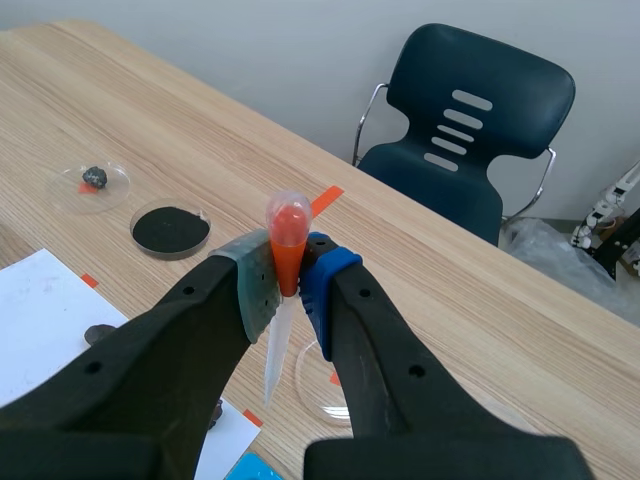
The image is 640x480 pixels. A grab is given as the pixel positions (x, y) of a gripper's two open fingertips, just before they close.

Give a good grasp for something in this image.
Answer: [[80, 196], [111, 168]]

